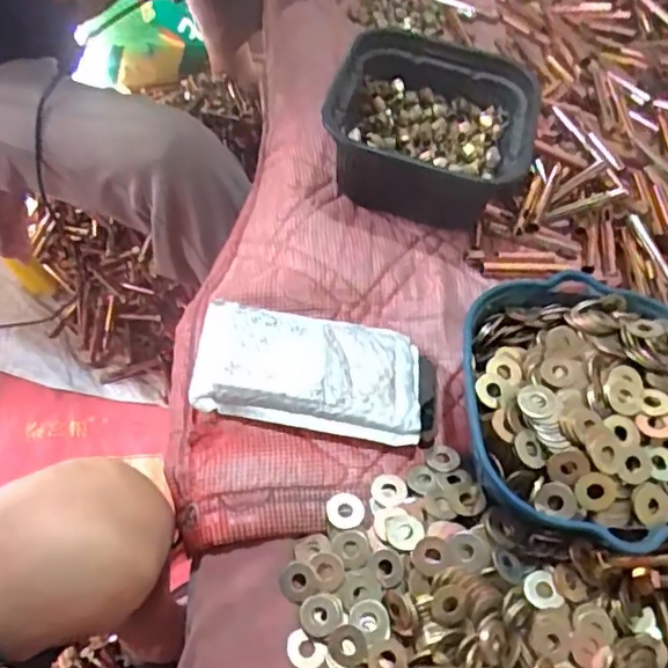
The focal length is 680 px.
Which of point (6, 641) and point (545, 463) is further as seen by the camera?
point (545, 463)

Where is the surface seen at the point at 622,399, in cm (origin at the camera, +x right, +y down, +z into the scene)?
(19.2, 4.5, 46.4)

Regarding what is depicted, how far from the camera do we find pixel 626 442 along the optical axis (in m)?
0.445

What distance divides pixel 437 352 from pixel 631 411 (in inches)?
6.00

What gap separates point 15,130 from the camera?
71.2 cm

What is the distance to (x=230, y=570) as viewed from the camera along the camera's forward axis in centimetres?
43.0

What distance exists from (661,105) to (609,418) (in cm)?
44.4

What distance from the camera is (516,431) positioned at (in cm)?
44.2

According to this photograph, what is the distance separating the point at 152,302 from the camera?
1.016 metres

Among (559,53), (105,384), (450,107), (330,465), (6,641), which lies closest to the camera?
(6,641)

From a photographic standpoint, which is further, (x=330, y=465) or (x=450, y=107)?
(x=450, y=107)

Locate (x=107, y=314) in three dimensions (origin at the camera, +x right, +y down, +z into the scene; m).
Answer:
(-0.340, -0.029, 1.014)

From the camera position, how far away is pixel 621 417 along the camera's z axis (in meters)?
0.457

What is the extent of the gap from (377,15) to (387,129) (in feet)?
0.839

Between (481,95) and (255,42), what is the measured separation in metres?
0.713

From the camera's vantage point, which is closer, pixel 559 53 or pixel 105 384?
pixel 559 53

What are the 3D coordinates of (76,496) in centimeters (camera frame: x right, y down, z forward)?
(-15.0, 9.4, 38.8)

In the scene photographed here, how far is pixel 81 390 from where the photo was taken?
975 mm

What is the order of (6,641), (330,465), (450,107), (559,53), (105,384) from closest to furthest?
(6,641), (330,465), (450,107), (559,53), (105,384)

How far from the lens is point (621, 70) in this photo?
2.646 feet

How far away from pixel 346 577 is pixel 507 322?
0.216 metres

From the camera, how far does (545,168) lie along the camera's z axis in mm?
659

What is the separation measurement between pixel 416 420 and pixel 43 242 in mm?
801
